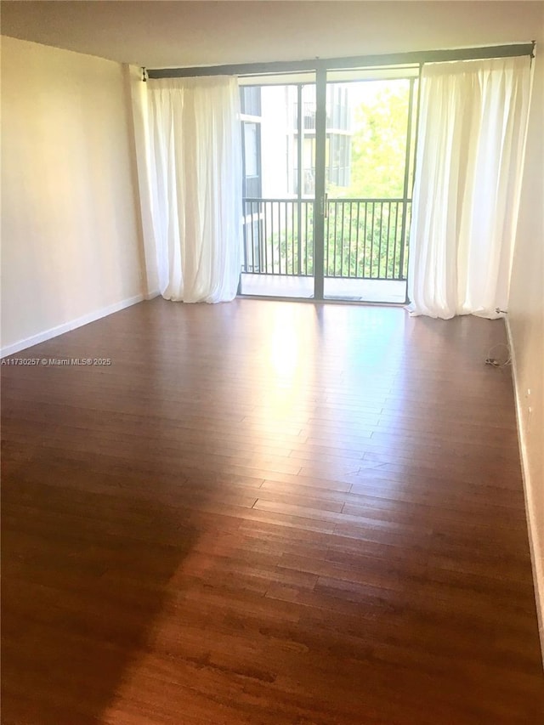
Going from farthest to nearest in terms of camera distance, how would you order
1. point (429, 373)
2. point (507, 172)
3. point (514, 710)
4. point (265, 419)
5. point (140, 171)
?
point (140, 171)
point (507, 172)
point (429, 373)
point (265, 419)
point (514, 710)

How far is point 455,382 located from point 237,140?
328cm

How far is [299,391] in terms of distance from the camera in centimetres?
363

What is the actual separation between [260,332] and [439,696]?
3575 millimetres

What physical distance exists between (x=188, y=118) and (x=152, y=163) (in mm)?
617

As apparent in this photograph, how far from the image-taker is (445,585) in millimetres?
1940

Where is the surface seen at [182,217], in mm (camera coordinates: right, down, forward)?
(-926, -1500, 5723)

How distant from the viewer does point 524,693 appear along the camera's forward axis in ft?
5.06

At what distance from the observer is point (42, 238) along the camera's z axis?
453 cm

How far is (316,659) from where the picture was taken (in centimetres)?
167

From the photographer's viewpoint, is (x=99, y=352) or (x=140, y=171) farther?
(x=140, y=171)

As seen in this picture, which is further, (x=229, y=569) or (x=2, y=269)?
(x=2, y=269)

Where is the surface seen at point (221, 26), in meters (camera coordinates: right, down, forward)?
(-0.33, -2.17, 3.59)

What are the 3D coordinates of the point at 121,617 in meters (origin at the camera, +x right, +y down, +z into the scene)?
(-0.50, 0.85, 1.84)

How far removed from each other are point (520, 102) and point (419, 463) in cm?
345

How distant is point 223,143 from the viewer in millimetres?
5406

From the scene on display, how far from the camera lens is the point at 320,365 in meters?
4.07

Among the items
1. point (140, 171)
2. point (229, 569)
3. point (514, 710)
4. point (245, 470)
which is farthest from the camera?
point (140, 171)

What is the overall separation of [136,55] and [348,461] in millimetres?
3986

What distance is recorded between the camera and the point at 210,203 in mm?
5598

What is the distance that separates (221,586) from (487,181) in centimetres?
421

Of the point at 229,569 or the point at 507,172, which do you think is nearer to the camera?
the point at 229,569

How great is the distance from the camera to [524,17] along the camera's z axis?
3506 millimetres
